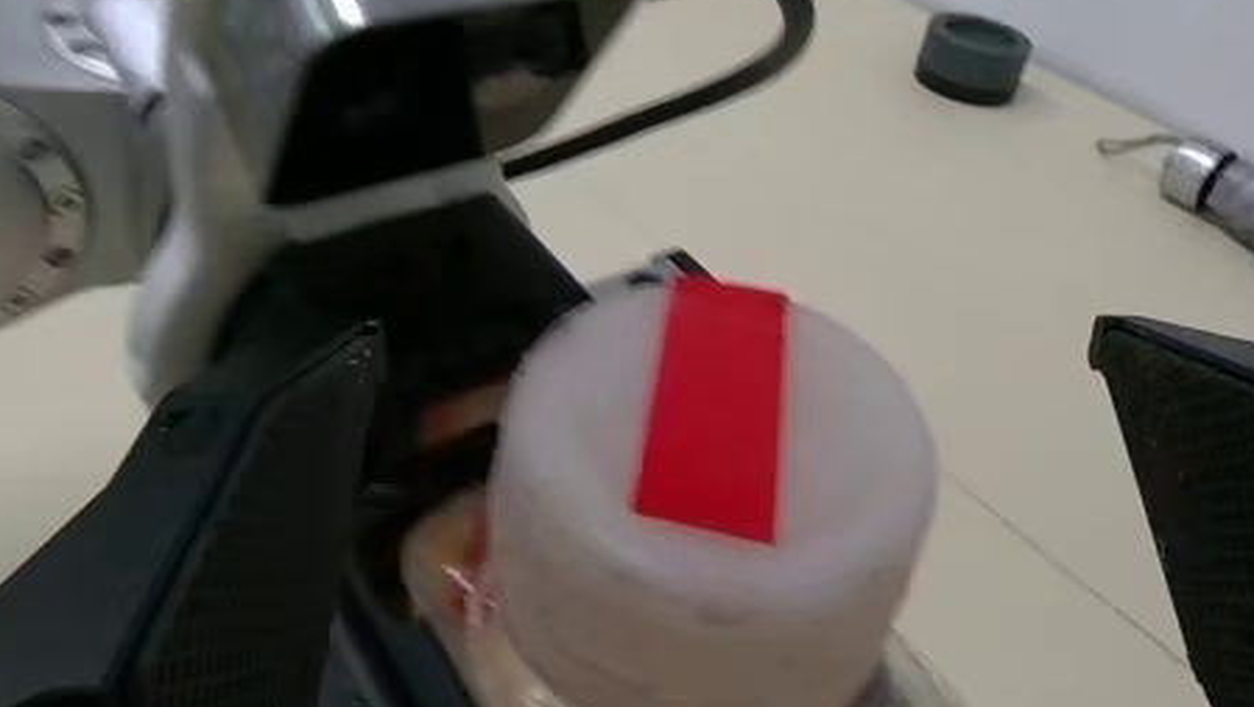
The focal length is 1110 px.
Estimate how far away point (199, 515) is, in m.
0.067
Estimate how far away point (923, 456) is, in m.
0.101
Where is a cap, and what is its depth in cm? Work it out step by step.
Position in the image: (719, 448)
Edges: (496, 467), (911, 571)
Size in the image = √((911 - 496)² + (571 - 467)²) = 428 px
Physical size ≈ 3.8 cm
Distance = focal length · physical size / size in the image = 1110 · 3.8 / 428 = 9.9 cm
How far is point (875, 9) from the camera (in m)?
0.780
